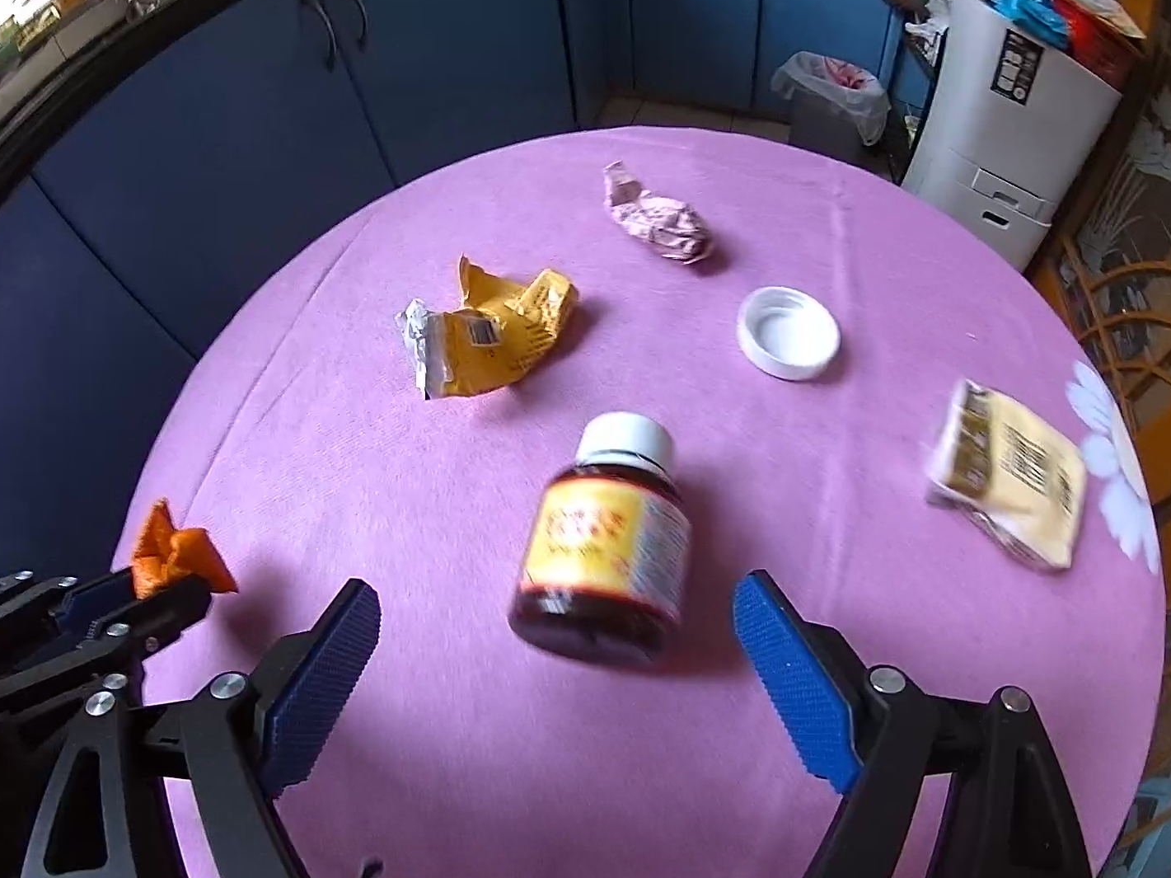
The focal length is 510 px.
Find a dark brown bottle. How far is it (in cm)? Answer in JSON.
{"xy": [606, 543], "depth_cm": 11.7}
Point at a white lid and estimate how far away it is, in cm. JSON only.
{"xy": [787, 331], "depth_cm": 18.3}
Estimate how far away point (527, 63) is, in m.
0.83
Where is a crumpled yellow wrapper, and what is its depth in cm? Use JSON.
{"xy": [487, 337], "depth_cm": 17.8}
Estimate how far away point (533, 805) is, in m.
0.12
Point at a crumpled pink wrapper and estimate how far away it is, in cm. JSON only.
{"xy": [658, 215], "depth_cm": 19.9}
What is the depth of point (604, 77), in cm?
123.9
